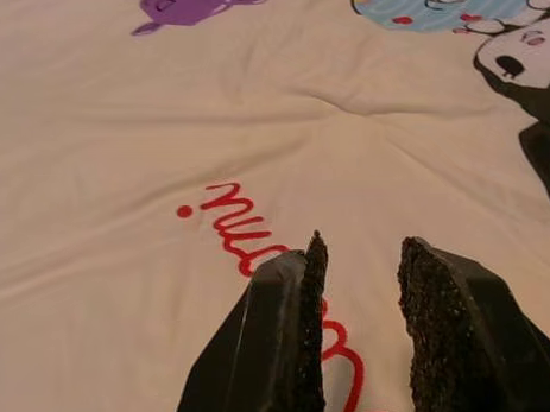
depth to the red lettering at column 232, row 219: 21.4 cm.
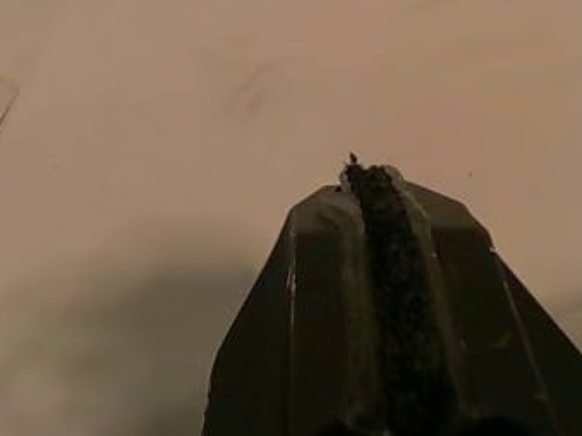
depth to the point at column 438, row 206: 8.5 cm.
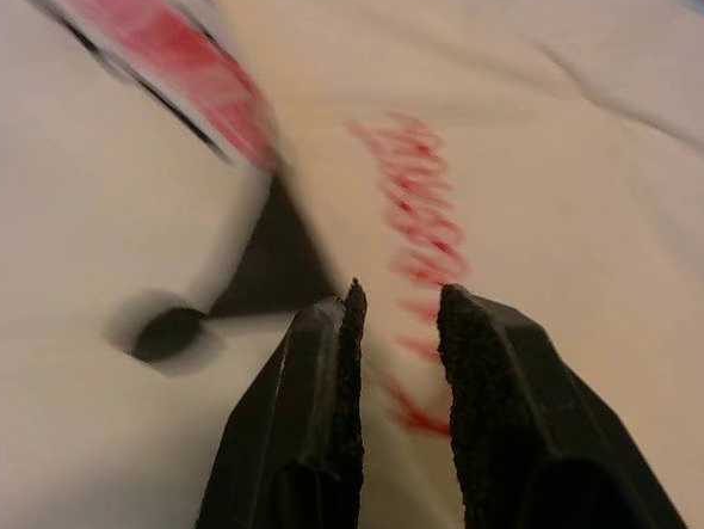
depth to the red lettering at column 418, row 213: 16.7 cm.
